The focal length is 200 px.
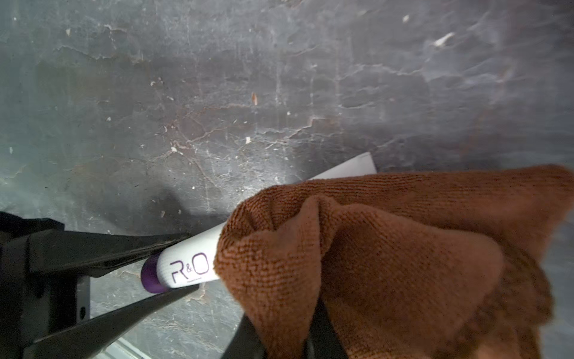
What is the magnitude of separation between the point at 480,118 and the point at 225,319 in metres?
0.212

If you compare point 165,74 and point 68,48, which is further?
point 68,48

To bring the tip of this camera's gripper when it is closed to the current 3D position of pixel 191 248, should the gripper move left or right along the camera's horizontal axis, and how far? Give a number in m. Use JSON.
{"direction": "left", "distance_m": 0.059}

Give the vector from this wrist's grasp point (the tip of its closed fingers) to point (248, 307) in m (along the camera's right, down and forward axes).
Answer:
(-0.011, -0.013, -0.033)

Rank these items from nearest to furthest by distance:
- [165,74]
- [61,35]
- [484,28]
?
[484,28] < [165,74] < [61,35]

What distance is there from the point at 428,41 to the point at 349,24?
1.54 inches

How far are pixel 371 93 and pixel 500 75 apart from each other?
0.179 ft

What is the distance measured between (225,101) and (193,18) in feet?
0.182

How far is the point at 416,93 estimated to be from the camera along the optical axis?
0.103 metres

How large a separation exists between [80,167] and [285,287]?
0.244 metres

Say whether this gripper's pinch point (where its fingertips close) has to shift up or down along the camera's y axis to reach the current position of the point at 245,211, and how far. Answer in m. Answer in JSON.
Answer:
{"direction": "up", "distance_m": 0.036}

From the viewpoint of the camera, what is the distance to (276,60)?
0.122m

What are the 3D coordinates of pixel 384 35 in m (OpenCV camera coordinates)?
(0.052, -0.067, 0.103)

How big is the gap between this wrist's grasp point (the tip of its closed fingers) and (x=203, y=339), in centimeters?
14.2

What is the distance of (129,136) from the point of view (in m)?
0.169

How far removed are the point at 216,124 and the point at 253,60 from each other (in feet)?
0.153

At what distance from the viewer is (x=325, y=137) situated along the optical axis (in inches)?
4.73

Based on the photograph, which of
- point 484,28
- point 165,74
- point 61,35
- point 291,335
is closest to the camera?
point 291,335

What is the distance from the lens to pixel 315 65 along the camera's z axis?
115 millimetres

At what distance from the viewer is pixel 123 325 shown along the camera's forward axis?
0.115 m

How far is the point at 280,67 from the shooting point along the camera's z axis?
122mm

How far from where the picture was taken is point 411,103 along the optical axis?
0.342ft

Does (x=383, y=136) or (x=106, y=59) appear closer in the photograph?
(x=383, y=136)

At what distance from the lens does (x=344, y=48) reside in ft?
0.359

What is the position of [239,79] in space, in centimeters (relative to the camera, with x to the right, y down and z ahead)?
(-2.8, -5.8, 13.1)

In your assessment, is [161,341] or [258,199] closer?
[258,199]

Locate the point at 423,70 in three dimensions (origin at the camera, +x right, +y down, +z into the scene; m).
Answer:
(0.070, -0.049, 0.100)
